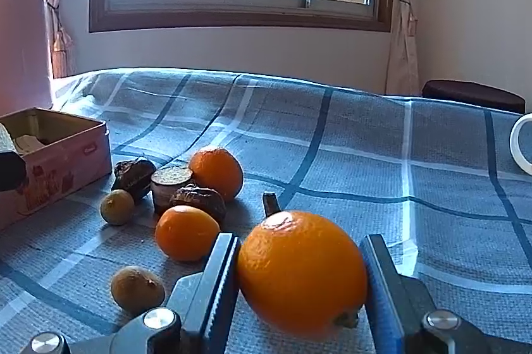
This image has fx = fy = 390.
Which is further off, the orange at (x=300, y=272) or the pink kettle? The pink kettle.
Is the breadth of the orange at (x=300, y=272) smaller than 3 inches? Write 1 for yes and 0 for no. 1
